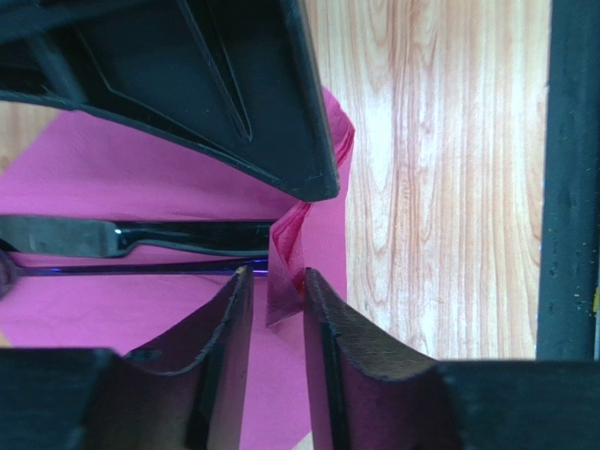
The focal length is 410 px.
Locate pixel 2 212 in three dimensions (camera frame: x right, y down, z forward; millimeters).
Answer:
(-151, -6, 196)

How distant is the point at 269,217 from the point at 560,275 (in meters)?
0.141

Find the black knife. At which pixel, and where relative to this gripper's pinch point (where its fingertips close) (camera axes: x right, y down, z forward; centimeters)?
(62, 235), offset (-11.0, -1.5, 4.5)

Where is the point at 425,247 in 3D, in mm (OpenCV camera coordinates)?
(59, 11, 194)

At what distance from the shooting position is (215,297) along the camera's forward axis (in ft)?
0.361

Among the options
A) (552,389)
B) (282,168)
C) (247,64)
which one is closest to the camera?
(552,389)

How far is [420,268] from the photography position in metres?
0.195

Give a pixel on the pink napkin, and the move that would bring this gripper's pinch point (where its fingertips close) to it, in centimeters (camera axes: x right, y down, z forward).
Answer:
[156,187], offset (-6.2, -3.8, 4.5)

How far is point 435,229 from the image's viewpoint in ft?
0.636

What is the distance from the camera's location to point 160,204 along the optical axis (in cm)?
19.4

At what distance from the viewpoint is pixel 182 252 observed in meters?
0.196

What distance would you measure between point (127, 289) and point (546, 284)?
20.3cm

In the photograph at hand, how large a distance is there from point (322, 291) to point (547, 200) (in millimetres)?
136

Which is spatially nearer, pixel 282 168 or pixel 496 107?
pixel 282 168

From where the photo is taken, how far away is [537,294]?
195mm

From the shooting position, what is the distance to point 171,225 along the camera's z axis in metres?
0.193

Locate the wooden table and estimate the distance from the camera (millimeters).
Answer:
(438, 140), 191 millimeters

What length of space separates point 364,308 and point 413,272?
29mm

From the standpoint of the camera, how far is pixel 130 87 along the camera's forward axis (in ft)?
0.354

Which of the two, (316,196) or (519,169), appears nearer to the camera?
(316,196)
